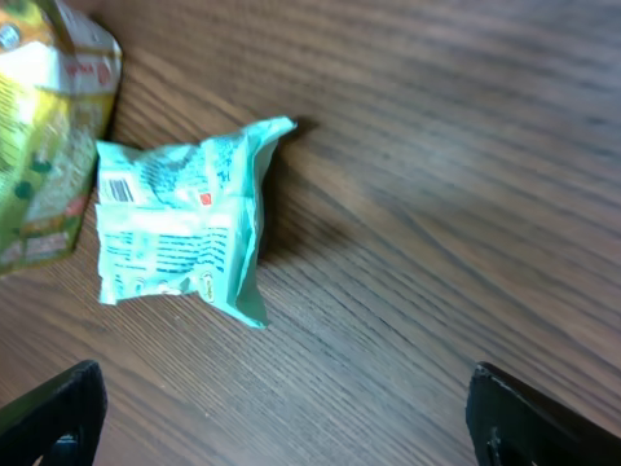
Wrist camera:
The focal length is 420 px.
Prompt: In a per-half count of items, which half's total, right or left, does the teal packet @ (180, 202) add to?
Response: left

Prompt: If the gripper moved right, as seen from its wrist camera, would that carry it toward the barcode @ (120, 188)?
Response: no

Prompt: Is the teal packet @ (180, 202) farther from the right or left edge of the photo?
Response: right

Prompt: Suppose the gripper grabbed at its current spot and missed the barcode @ (120, 188); from the camera's view, was the barcode @ (120, 188) to the left or right of the miss?
Response: left

